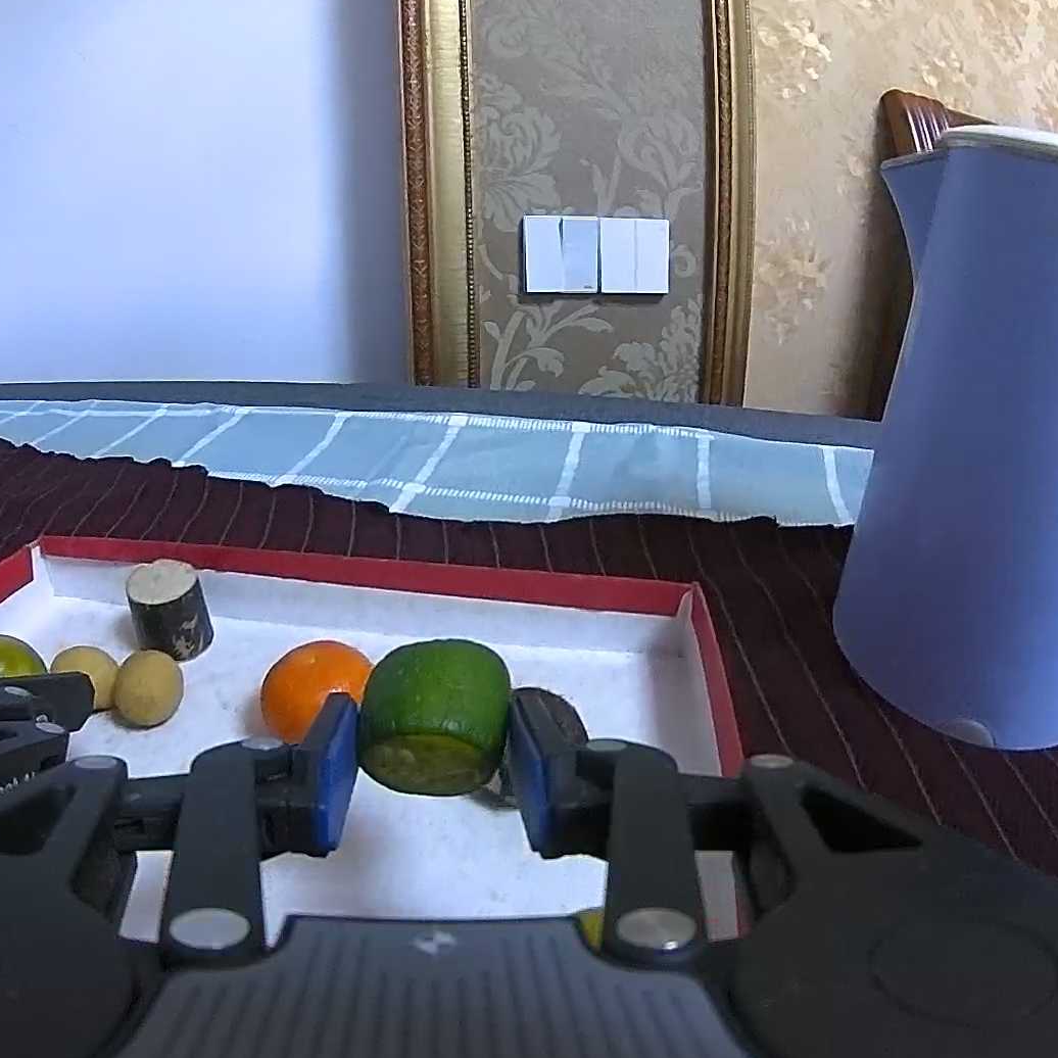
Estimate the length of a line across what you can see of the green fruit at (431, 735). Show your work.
Physical size ≈ 2.8 cm
Edge pixels: (425, 793), (441, 640)
Size in the image = √((441 - 425)² + (793 - 640)²) = 154 px
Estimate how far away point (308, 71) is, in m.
0.807
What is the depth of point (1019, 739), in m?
0.229
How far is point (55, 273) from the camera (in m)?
0.903
